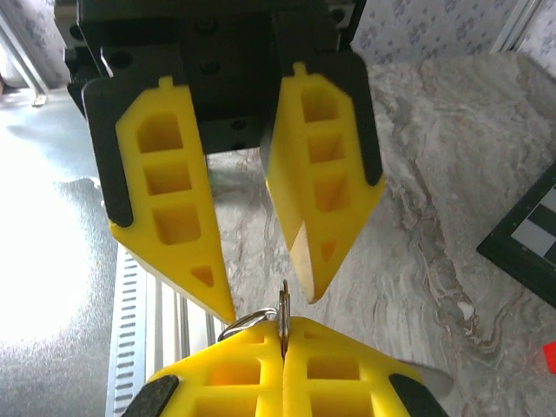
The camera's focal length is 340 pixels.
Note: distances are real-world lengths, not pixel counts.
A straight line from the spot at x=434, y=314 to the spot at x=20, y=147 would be 0.681 m long.
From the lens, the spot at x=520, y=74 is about 0.704 m away.
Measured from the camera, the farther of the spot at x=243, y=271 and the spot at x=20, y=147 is the spot at x=20, y=147.
